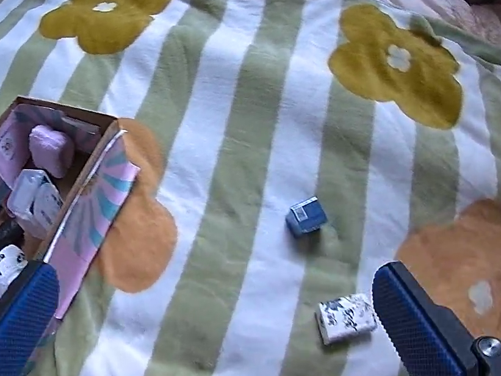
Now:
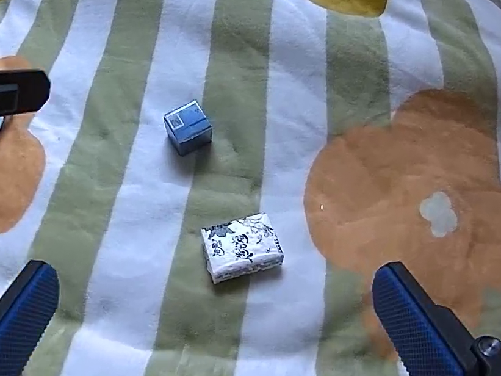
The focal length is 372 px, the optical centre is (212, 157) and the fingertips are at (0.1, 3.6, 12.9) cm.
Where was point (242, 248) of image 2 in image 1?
[349, 320]
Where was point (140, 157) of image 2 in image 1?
[263, 237]
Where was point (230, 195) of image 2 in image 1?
[335, 275]
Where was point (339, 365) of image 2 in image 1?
out of view
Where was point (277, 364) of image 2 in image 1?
out of view
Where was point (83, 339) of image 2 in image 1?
out of view
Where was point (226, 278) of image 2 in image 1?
[335, 341]
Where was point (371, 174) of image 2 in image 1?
[436, 264]
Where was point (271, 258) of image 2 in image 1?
[368, 328]
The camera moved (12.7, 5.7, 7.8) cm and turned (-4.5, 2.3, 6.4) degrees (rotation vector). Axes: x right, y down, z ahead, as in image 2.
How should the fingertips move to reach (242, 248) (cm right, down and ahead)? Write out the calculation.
Match in image 1: (349, 320)
Lens distortion: too large to triangulate
Depth by eye ≈ 29.9 cm
Right of the camera ≈ 2.4 cm
Down from the camera ≈ 7.5 cm
From the fingertips = (right, down, depth) − fingertips = (2.4, 7.5, 29.9) − (0.1, 3.6, 12.9) = (2.3, 3.9, 17.0) cm
Between the fingers? no
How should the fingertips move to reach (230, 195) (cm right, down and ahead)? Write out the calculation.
Match in image 1: (335, 275)
Lens distortion: too large to triangulate
Depth by eye ≈ 35.2 cm
Right of the camera = (x − centre x) × depth / focal length = (230 − 212) × 35.2 / 372 = 1.7 cm
Down from the camera = (y − centre y) × depth / focal length = (195 − 157) × 35.2 / 372 = 3.6 cm
From the fingertips = (right, down, depth) − fingertips = (1.7, 3.6, 35.2) − (0.1, 3.6, 12.9) = (1.6, 0.0, 22.3) cm
Between the fingers? no
